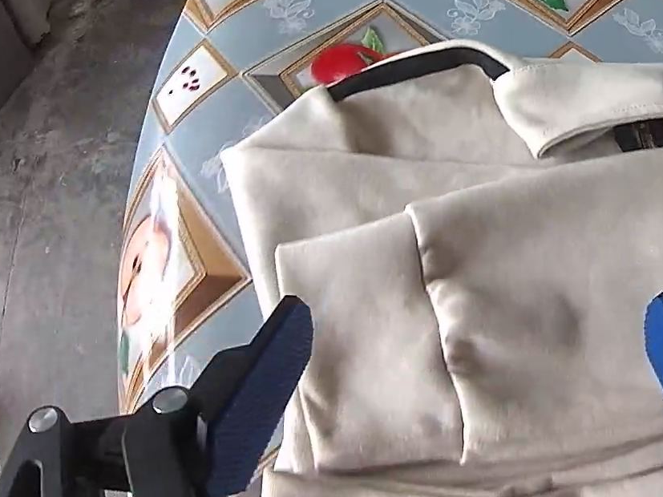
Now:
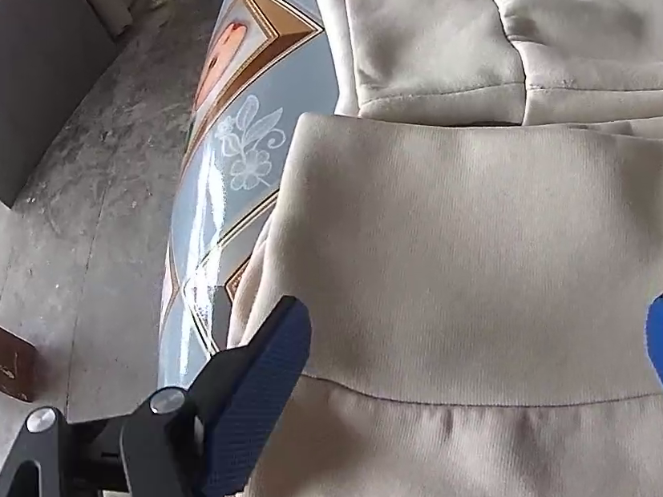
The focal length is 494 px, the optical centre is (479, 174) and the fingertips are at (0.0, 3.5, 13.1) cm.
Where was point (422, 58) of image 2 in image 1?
[366, 385]
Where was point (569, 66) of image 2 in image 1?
[505, 418]
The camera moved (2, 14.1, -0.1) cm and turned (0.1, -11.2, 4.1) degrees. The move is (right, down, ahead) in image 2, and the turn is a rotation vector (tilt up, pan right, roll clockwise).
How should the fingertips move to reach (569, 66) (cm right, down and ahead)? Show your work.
Match in image 1: (505, 418)
Lens distortion: too large to triangulate
Depth by eye ≈ 18.2 cm
Right of the camera = (x - centre x) × depth / focal length = (569 - 479) × 18.2 / 494 = 3.3 cm
Down from the camera = (y - centre y) × depth / focal length = (66 - 174) × 18.2 / 494 = -4.0 cm
Offset = (right, down, depth) - fingertips = (3.3, -4.0, 18.2) - (0.0, 3.5, 13.1) = (3.3, -7.5, 5.1) cm
Would the fingertips close on that exact spot? no
